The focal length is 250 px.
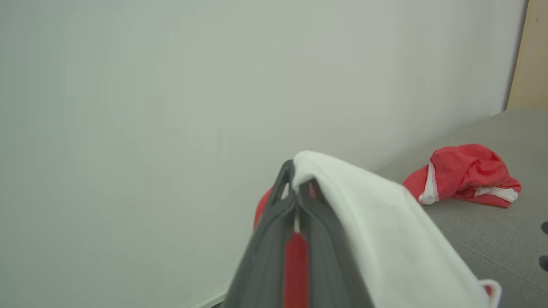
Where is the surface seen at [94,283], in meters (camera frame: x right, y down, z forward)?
(-0.365, 0.265, 0.509)

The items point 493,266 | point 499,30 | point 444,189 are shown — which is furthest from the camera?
point 499,30

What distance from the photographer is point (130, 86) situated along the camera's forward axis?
445 mm

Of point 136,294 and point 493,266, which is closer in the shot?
point 493,266

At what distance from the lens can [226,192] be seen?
0.594 m

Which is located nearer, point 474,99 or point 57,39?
point 57,39

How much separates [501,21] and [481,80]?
0.259 m

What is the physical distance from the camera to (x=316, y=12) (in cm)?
56.6

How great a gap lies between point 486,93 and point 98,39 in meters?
1.476

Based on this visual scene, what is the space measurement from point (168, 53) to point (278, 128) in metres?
0.277

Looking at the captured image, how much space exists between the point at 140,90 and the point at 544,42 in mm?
1454

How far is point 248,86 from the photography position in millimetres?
546

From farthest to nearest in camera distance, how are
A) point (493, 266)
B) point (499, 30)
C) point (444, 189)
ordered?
point (499, 30)
point (444, 189)
point (493, 266)

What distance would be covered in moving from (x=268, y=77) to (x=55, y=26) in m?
0.362

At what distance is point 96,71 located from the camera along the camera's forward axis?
0.416m

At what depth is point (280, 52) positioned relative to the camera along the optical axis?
55.6cm

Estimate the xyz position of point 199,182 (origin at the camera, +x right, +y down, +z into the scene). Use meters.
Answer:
(-0.162, 0.062, 0.555)

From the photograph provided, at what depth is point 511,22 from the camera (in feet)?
3.305

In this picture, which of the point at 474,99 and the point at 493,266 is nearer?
the point at 493,266

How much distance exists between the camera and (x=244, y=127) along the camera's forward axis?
567mm

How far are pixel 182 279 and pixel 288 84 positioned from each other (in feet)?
1.766

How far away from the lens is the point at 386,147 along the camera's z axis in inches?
33.09

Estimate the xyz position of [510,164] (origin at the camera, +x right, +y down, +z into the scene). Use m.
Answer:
(0.604, 0.025, 0.565)
